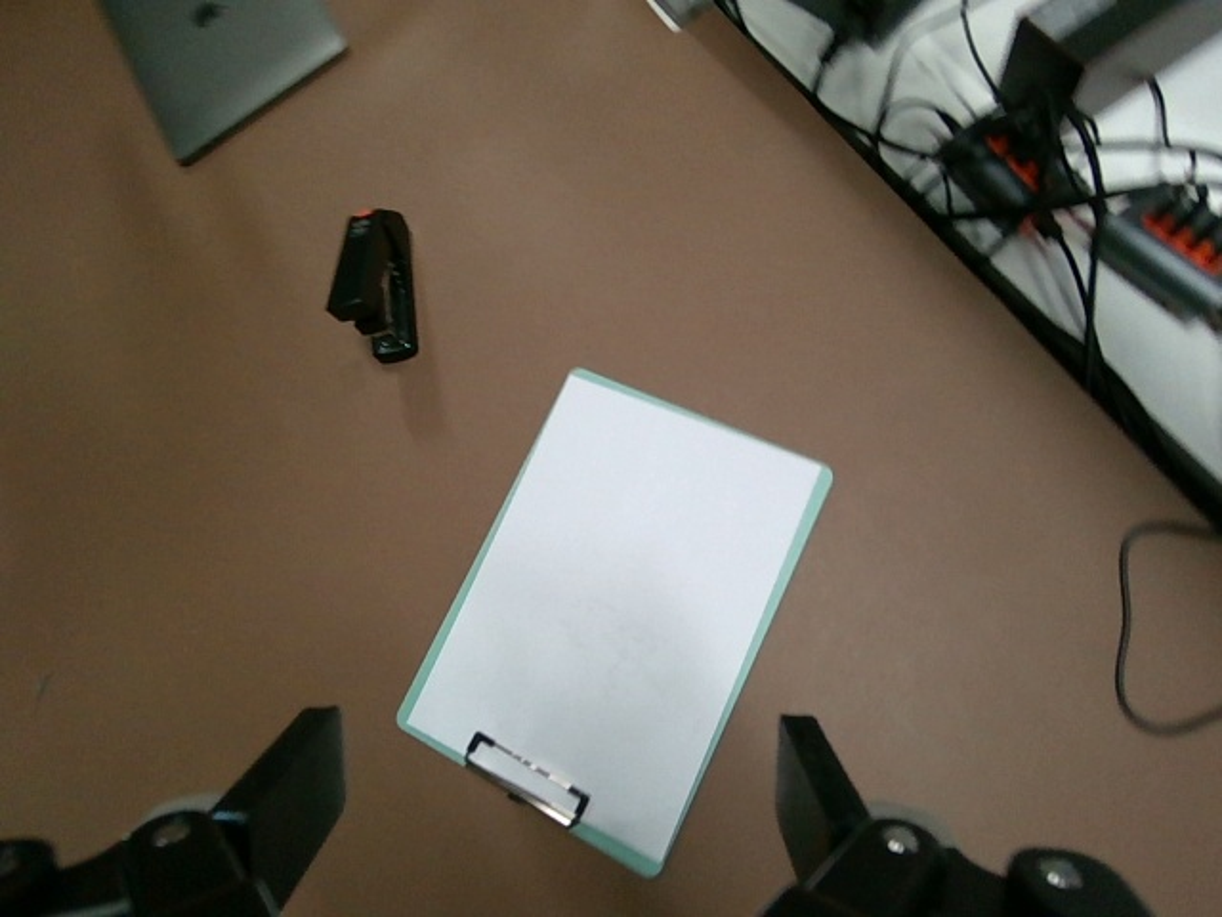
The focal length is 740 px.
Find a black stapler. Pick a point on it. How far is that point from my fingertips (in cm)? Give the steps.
Where the fingertips would meet: at (567, 731), depth ≈ 16.4 cm
Black stapler: at (377, 287), depth ≈ 58.7 cm
Ahead = object depth − fingertip depth = 58.7 − 16.4 = 42.3 cm
Right of the fingertips ≈ -17.9 cm
Down from the fingertips ≈ -19.9 cm
Distance = √(ahead² + right² + down²) = √(42.3² + (-17.9)² + (-19.9)²) = 50.1 cm
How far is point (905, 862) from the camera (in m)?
0.10
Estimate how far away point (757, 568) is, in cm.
53.1
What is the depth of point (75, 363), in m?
0.71
